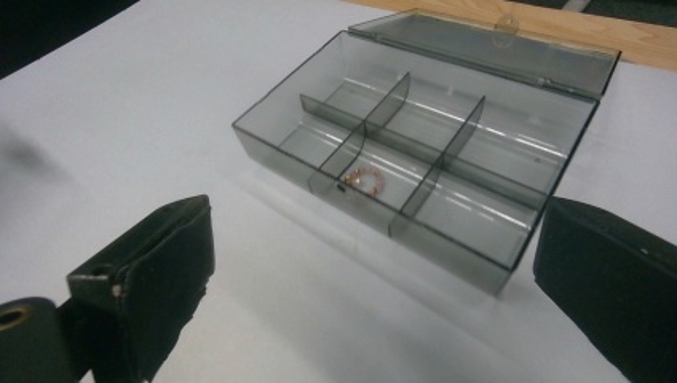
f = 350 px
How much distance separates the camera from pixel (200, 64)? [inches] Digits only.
14.1

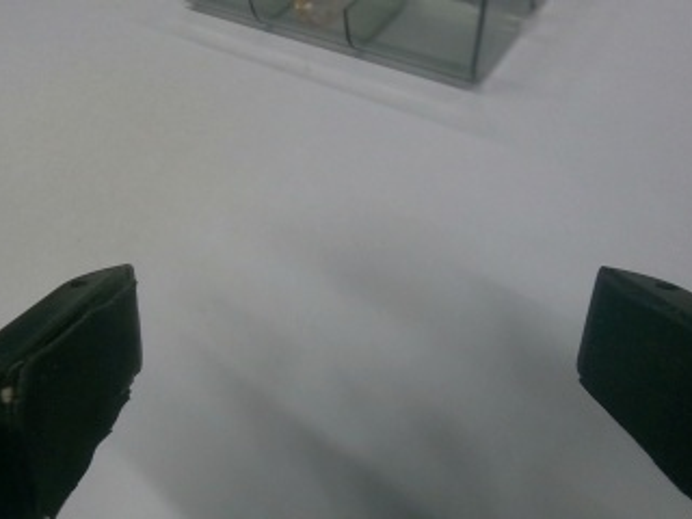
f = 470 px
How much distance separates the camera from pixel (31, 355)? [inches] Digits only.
2.3

